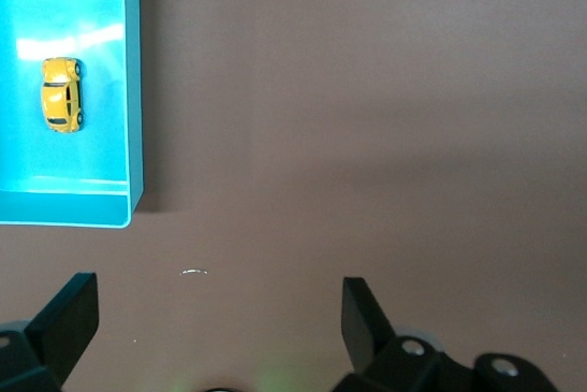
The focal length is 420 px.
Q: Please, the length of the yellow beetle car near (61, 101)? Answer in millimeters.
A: 100 mm
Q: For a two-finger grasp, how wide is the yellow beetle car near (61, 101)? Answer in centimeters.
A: 4.9 cm
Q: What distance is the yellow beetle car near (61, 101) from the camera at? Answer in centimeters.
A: 56.2 cm
